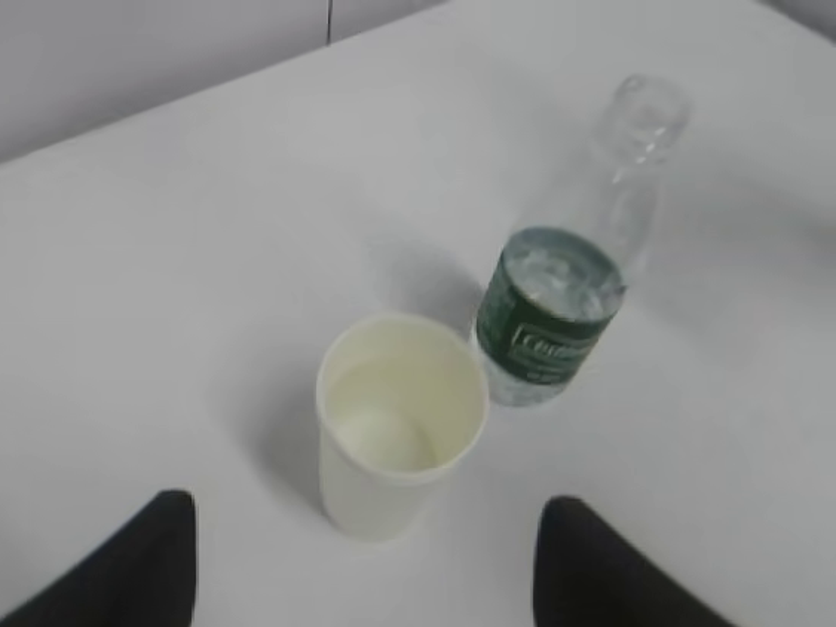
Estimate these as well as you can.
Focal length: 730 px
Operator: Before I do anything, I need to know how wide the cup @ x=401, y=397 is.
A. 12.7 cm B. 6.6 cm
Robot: B
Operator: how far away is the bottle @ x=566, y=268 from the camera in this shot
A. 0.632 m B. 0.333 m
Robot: B
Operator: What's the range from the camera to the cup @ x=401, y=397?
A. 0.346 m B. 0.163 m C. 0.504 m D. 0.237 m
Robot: A
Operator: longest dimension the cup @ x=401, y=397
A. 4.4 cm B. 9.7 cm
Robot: B
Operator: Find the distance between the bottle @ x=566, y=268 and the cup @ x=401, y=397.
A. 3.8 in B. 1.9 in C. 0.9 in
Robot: A
